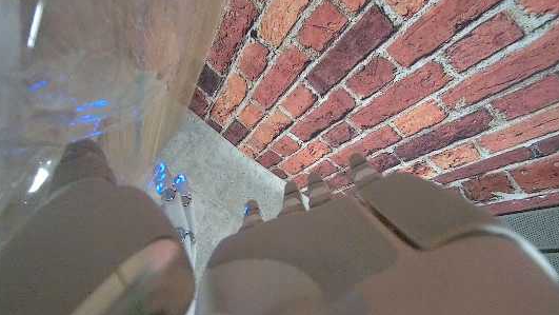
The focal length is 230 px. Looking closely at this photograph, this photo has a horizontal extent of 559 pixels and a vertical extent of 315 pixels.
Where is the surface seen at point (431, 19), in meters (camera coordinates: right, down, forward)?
(0.229, -0.194, 0.385)

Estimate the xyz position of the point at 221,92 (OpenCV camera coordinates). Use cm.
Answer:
(-15.9, -16.2, 62.2)

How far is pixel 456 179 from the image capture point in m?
0.624

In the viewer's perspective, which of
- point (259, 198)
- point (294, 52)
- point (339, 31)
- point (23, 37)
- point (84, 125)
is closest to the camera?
point (23, 37)

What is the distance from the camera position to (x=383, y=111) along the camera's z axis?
0.527m

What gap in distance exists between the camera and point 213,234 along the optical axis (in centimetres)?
71.4

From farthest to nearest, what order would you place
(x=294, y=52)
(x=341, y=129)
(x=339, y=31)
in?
(x=341, y=129) → (x=294, y=52) → (x=339, y=31)

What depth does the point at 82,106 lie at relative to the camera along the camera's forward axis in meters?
0.203

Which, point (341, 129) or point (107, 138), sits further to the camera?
point (341, 129)

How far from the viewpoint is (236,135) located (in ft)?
2.407

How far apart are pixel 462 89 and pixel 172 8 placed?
48.9 cm

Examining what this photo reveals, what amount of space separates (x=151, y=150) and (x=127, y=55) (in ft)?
1.254

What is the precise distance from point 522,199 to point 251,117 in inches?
26.03

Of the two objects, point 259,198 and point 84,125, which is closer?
point 84,125

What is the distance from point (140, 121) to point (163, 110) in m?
0.105

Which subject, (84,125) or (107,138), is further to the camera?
(107,138)

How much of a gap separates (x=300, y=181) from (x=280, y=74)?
0.382 meters

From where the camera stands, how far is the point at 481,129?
50.0 centimetres

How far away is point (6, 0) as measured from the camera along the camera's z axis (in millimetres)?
100

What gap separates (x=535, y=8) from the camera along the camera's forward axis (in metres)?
0.349

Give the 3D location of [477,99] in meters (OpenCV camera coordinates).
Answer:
(0.353, -0.096, 0.461)

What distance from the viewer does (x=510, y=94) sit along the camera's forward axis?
438 mm

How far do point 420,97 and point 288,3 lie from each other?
0.979 feet
